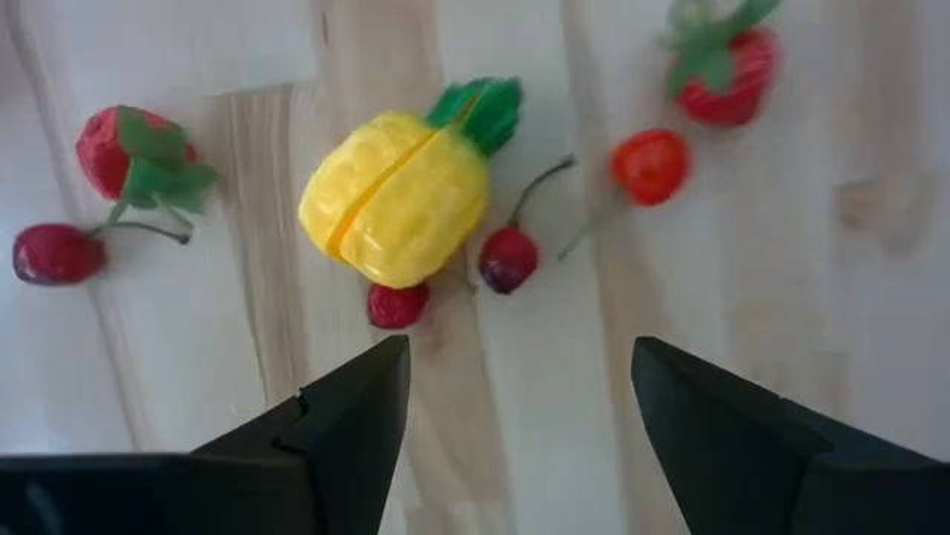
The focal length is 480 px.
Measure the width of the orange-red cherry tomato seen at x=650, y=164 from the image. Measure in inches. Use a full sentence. Side to side, the width of the orange-red cherry tomato seen at x=650, y=164 is about 1 in.
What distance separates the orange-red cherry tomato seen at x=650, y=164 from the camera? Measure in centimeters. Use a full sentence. From the lens, the orange-red cherry tomato seen at x=650, y=164 is about 16 cm away.
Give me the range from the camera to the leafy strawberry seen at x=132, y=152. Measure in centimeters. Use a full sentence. The camera sees the leafy strawberry seen at x=132, y=152 at a depth of 14 cm.
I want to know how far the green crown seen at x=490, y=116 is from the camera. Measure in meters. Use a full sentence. The green crown seen at x=490, y=116 has a depth from the camera of 0.15 m.
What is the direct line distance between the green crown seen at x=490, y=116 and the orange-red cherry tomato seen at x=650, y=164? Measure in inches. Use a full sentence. In the real scene, the green crown seen at x=490, y=116 and the orange-red cherry tomato seen at x=650, y=164 are separated by 2 in, point to point.
